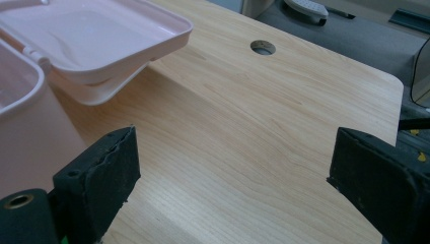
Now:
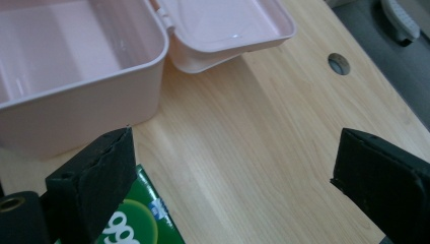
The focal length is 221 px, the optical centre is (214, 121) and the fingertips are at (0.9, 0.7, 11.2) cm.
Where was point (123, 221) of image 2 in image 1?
out of view
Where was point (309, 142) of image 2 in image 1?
[270, 123]
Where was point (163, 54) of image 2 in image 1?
[41, 81]
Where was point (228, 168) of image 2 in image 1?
[196, 186]
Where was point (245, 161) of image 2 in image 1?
[212, 170]
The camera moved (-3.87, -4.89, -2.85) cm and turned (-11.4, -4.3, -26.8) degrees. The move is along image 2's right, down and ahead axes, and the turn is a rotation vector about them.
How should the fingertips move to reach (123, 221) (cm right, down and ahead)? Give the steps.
Match in image 1: out of view, so can't triangulate
Estimated depth ~ 16.7 cm
Right of the camera = (x - centre x) * depth / focal length = (123 - 214) * 16.7 / 221 = -6.9 cm
Down from the camera = (y - centre y) * depth / focal length = (221 - 121) * 16.7 / 221 = 7.6 cm
From the fingertips = (right, down, depth) - fingertips = (-6.9, 7.6, 16.7) - (0.9, 0.7, 11.2) = (-7.8, 6.9, 5.5) cm
Would the fingertips close on that exact spot? no
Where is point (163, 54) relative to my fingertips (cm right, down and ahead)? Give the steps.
Match in image 1: (41, 81)
Lens distortion: small
Without the rotation = (41, 81) rotated by (11.4, 4.3, 26.8) degrees = (99, -37)
Disparity in y = -37 - 54 = -91 px
Pixels from centre = -37 - 121 = -158 px
Depth = (focal length * move down - pixels from centre * move ahead) / disparity = (221 * (-4.89) - (-158) * (-2.85)) / (-91) = (-1080.69 - 450.3) / (-91) = -1530.99 / (-91) = 16.8 cm
Right of the camera = (x - centre x) * depth / focal length = (163 - 214) * 16.8 / 221 = -3.9 cm
Down from the camera = (y - centre y) * depth / focal length = (54 - 121) * 16.8 / 221 = -5.1 cm
From the fingertips = (right, down, depth) - fingertips = (-3.9, -5.1, 16.8) - (0.9, 0.7, 11.2) = (-4.8, -5.8, 5.6) cm
Would the fingertips close on that exact spot? no
